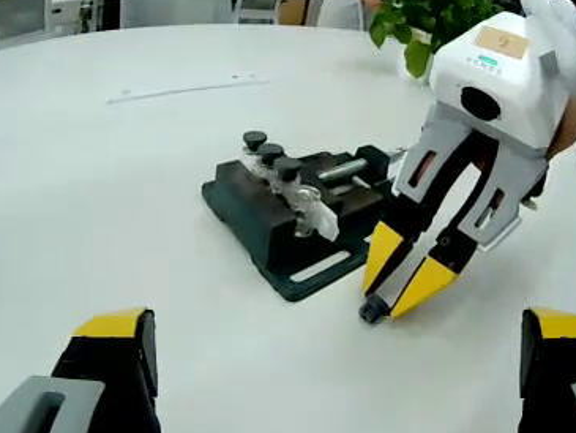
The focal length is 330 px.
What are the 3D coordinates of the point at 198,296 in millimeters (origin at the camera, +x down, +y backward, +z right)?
(53, -210, -59)

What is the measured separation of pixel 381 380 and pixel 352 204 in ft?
0.458

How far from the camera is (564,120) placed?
14.4cm

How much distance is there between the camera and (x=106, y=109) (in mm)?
403

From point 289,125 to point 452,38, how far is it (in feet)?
1.664

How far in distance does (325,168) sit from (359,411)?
210mm

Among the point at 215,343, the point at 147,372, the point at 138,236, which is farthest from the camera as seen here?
the point at 138,236

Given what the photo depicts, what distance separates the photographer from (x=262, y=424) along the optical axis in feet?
0.491

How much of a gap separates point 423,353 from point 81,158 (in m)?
0.359

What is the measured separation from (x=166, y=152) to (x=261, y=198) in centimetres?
16.8

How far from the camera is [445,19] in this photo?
0.593m

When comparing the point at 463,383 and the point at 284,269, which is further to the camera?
the point at 284,269

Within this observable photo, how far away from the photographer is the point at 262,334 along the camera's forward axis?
0.195 metres

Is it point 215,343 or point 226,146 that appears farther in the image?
point 226,146

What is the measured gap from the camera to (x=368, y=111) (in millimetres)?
510

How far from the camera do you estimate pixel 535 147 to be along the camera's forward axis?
13.6cm

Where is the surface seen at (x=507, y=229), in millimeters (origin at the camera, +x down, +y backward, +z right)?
(12, -161, 124)

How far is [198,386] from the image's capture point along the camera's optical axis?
6.38 inches

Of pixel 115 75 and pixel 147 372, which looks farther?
pixel 115 75

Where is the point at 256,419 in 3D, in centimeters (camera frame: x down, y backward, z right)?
(10.7, -15.2, -2.0)

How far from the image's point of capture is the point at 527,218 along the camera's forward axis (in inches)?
12.60

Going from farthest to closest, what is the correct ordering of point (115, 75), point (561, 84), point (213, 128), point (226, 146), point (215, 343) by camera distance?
point (115, 75) > point (213, 128) > point (226, 146) > point (215, 343) > point (561, 84)

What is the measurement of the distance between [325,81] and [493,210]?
517 millimetres
